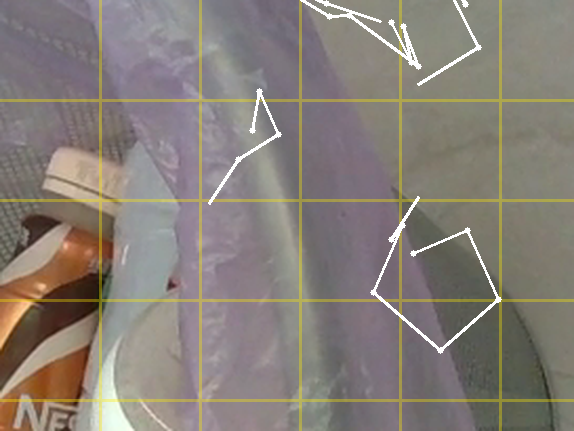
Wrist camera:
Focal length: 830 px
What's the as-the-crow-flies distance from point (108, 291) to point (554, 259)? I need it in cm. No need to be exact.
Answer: 20 cm.
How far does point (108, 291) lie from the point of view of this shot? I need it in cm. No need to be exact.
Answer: 30 cm.
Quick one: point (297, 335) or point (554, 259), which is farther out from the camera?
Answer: Point (554, 259).
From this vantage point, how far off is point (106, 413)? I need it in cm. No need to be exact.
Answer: 16 cm.
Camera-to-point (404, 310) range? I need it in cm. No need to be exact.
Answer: 13 cm.
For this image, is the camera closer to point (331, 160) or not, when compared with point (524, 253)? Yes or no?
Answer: Yes.
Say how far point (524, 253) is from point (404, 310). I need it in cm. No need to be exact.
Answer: 26 cm.
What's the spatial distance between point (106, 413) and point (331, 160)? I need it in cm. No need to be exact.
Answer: 7 cm.
